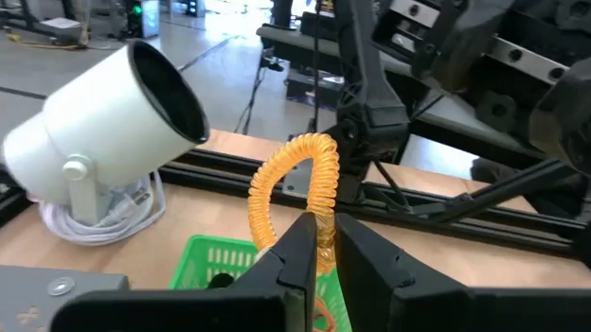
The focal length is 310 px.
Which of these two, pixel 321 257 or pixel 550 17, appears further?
pixel 550 17

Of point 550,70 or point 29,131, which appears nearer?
point 550,70

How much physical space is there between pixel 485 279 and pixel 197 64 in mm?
3745

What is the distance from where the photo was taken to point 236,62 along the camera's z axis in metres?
3.888

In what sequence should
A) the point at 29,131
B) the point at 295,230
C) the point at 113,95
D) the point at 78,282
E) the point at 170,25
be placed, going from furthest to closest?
the point at 170,25, the point at 29,131, the point at 113,95, the point at 78,282, the point at 295,230

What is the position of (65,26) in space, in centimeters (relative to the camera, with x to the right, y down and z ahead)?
(-252.4, -154.0, 336.3)

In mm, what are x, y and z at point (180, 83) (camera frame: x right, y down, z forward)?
(-123, -88, 329)

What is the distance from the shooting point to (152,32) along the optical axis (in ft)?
14.040

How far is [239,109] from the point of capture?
2.738 meters

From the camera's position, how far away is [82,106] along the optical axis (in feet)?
0.803

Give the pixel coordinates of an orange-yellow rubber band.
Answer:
[294,176]

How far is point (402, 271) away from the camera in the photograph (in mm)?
64

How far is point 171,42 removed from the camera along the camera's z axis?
420.5 cm

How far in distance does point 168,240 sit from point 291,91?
3.179 meters

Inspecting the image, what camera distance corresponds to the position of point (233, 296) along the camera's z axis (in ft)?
0.113

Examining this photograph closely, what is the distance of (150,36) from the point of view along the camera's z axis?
4.195 meters

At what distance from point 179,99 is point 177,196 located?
0.135 meters

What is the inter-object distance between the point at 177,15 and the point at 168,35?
0.737 metres
